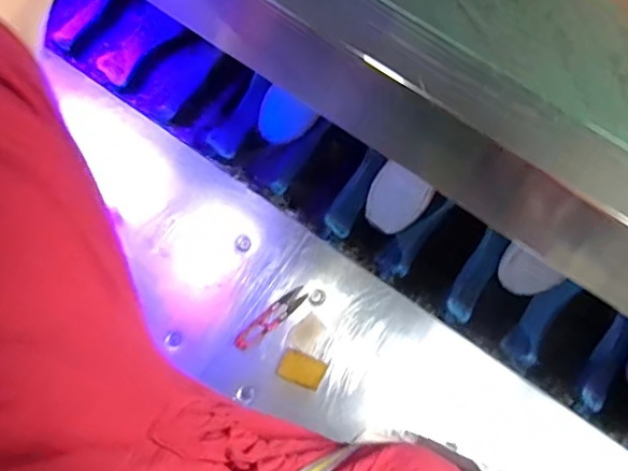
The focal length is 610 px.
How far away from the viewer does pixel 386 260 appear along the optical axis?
31.79 inches

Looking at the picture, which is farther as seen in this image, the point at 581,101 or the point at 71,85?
the point at 71,85

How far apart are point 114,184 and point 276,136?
0.226 metres

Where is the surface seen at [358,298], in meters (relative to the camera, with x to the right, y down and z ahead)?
(0.054, 0.076, 0.739)

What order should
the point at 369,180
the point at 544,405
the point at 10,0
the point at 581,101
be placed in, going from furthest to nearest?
1. the point at 369,180
2. the point at 544,405
3. the point at 581,101
4. the point at 10,0

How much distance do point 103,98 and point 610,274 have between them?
0.647 m

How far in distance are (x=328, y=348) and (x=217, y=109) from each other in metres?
0.465

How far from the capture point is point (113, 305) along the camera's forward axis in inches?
9.93

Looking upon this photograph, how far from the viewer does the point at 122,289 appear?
0.860 feet

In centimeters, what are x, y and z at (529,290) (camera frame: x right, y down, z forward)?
(28.0, 7.2, 78.7)

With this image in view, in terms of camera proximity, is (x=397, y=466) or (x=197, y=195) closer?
(x=397, y=466)

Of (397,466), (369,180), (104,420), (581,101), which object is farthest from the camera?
(369,180)

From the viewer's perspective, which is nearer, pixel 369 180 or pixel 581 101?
pixel 581 101

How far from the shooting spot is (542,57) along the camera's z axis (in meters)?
0.349

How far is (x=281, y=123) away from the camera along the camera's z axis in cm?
84.5

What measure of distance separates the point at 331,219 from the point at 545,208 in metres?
0.290

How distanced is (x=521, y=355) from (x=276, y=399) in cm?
31.3

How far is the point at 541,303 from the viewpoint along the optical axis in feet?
2.567

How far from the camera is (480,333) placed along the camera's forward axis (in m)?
0.863

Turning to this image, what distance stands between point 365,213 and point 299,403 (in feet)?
0.884

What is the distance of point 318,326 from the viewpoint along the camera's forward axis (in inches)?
28.63

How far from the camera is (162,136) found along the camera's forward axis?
0.802 m

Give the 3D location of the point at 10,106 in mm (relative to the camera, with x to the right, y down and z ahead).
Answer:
(-121, -51, 245)
